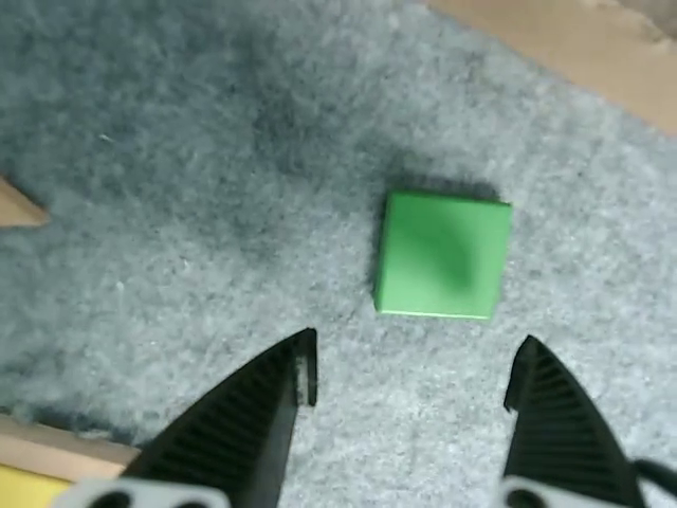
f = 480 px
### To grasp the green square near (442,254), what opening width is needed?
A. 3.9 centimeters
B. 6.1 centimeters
A

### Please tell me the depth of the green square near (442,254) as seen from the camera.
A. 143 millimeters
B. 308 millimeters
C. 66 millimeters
A

